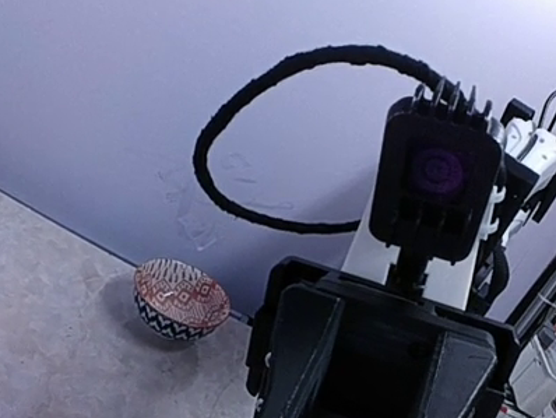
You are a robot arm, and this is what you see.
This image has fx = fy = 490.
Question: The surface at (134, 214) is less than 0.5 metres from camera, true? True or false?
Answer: False

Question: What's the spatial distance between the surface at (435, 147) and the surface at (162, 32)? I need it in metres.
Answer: About 0.576 metres

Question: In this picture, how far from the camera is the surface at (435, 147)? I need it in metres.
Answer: About 0.133 metres

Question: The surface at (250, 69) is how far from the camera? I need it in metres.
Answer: About 0.629 metres

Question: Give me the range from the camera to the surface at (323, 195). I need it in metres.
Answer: About 0.670 metres

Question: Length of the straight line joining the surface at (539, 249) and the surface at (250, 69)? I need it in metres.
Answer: About 0.483 metres

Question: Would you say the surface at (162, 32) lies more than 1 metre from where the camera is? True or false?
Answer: False

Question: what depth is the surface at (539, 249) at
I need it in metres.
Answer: About 0.652 metres

